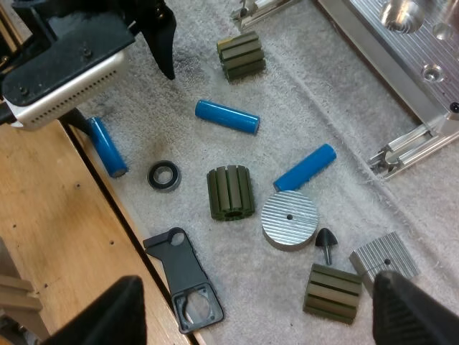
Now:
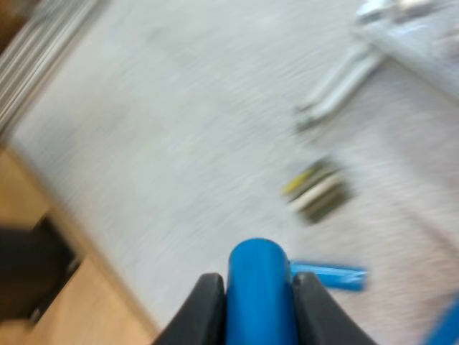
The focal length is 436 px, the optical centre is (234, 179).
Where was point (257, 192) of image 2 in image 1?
[193, 50]
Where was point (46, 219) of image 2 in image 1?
out of view
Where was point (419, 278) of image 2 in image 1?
[291, 135]
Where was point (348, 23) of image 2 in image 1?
out of view
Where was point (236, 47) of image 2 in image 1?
out of view
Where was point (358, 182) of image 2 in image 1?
[271, 64]
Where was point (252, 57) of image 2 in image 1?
out of view
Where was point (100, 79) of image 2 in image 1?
out of view
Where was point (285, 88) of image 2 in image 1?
out of view
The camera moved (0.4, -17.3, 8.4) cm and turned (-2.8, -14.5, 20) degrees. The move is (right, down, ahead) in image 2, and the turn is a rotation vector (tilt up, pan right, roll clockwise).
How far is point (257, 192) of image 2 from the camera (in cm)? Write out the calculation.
In image 1: (193, 50)
Lens distortion: small
With the camera's turn undone = (193, 50) rotated by (2.8, 14.5, -20) degrees = (256, 30)
Parallax in y = 30 - 192 = -162 px
Pixels from centre = 30 - 179 = -149 px
Depth = (focal length * move down - pixels from centre * move ahead) / parallax = (436 * (-17.3) - (-149) * 8.4) / (-162) = (-7542.8 - (-1251.6)) / (-162) = -6291.2 / (-162) = 38.8 cm
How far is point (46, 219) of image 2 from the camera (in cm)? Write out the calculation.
In image 1: out of view, so can't triangulate
Estimated depth: about 49.1 cm
